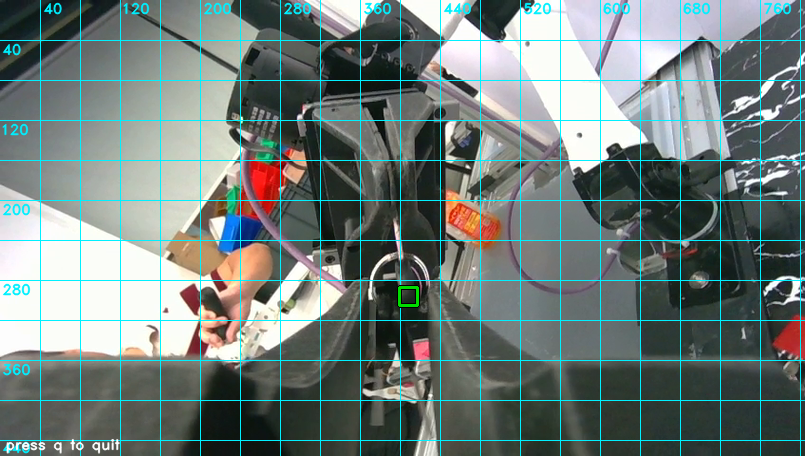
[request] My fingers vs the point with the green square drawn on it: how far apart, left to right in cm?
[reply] Right by 0.4 cm.
